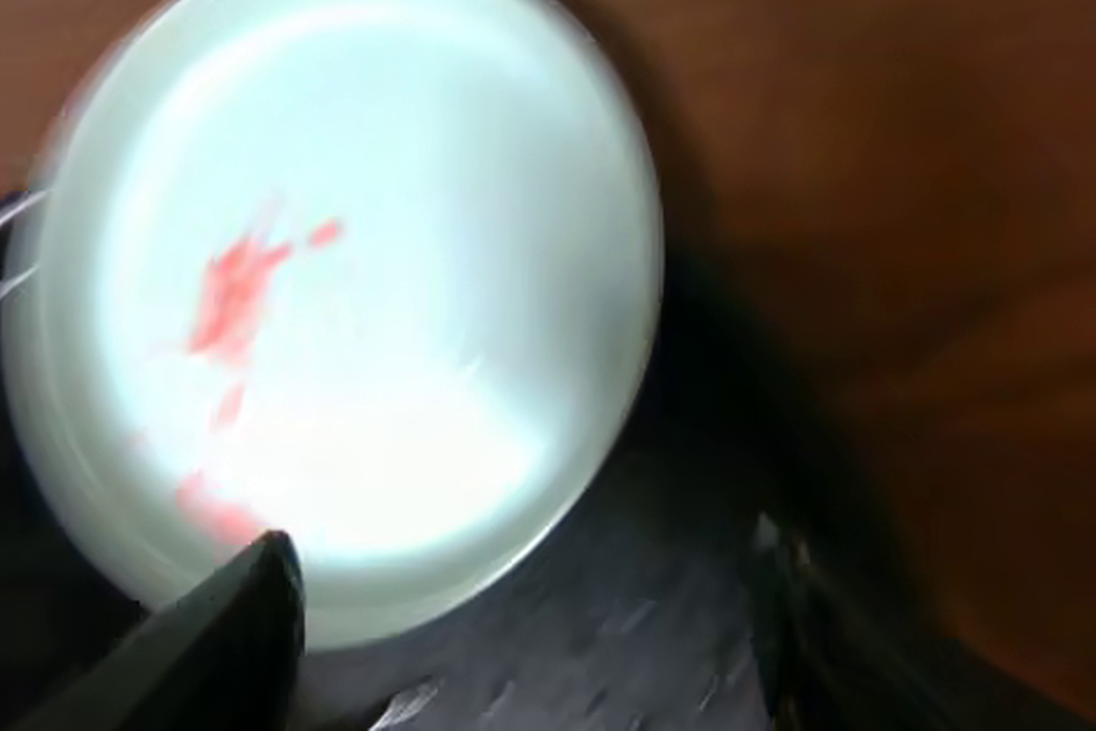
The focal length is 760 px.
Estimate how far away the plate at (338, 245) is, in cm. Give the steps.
Real span ≈ 18.3 cm
Opposite edges: (39, 210), (643, 363)
Span in the image = √((643 − 39)² + (363 − 210)²) = 623 px
Depth = focal length × real span / span in the image = 760 × 18.3 / 623 = 22.3 cm
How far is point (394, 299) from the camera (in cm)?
21.5
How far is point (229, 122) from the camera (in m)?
0.23
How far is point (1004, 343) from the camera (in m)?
0.19
